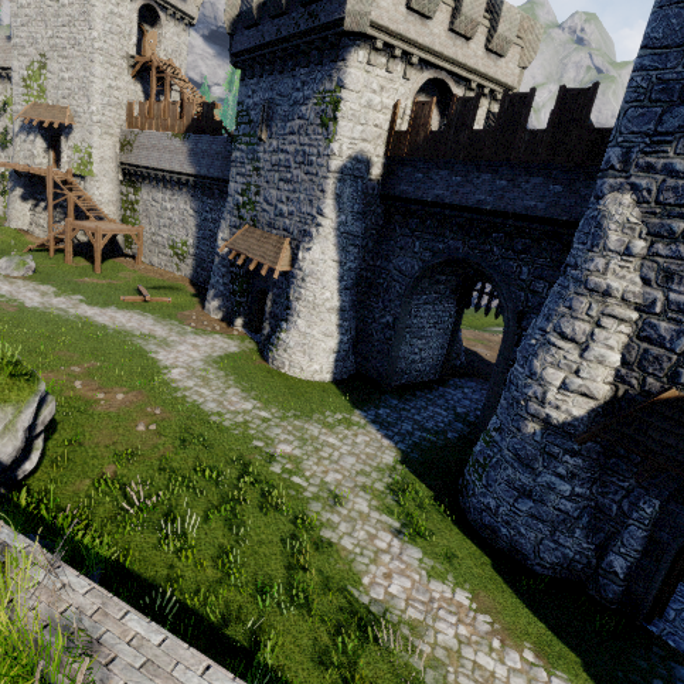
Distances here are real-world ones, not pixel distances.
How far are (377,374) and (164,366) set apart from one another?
9.70 meters

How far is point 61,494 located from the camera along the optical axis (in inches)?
427

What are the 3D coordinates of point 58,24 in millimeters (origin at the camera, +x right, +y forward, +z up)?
(-21288, 31416, 23851)

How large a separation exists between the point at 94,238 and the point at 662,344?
34743 mm

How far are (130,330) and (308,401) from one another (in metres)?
10.4

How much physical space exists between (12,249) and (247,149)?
22.9 meters

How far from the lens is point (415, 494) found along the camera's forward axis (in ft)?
45.7

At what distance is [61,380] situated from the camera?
16.1m

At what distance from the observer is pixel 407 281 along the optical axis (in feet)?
65.6

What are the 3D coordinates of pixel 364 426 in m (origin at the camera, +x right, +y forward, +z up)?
(0.78, 17.32, -3.16)

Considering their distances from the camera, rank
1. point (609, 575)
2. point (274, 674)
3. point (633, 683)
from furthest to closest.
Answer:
point (609, 575) → point (633, 683) → point (274, 674)

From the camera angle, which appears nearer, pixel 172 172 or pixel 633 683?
pixel 633 683

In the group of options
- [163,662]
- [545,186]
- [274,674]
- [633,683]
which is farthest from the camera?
[545,186]

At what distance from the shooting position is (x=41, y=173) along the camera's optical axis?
1274 inches

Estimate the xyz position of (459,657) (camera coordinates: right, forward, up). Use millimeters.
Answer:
(2218, 9219, -6074)

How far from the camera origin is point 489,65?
20935mm

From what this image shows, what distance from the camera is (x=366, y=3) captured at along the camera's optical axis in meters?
16.0

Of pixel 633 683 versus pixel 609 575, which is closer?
pixel 633 683

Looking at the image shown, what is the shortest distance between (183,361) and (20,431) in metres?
11.2

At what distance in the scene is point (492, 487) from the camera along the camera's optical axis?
41.9 ft

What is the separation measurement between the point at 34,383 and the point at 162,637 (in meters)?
8.50

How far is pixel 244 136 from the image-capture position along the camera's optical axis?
2369cm

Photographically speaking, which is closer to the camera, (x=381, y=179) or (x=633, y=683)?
(x=633, y=683)
